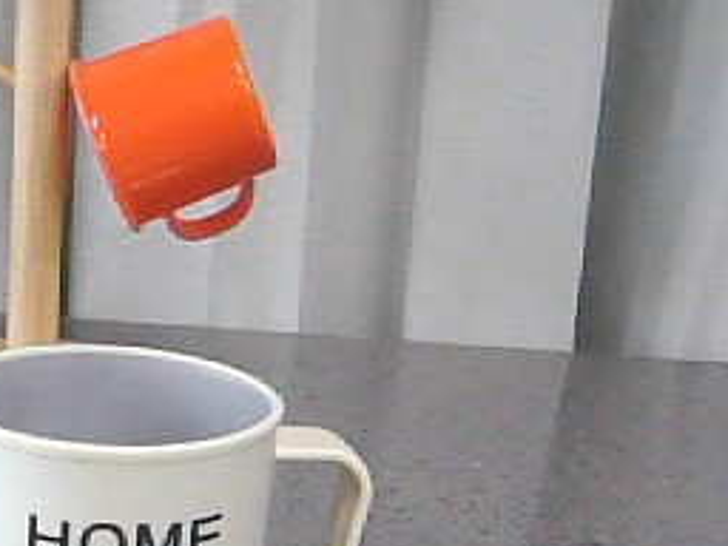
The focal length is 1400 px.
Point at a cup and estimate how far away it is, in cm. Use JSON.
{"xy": [169, 106], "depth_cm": 55.0}
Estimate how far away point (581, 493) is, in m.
0.572
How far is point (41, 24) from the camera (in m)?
0.563
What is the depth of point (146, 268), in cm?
75.7
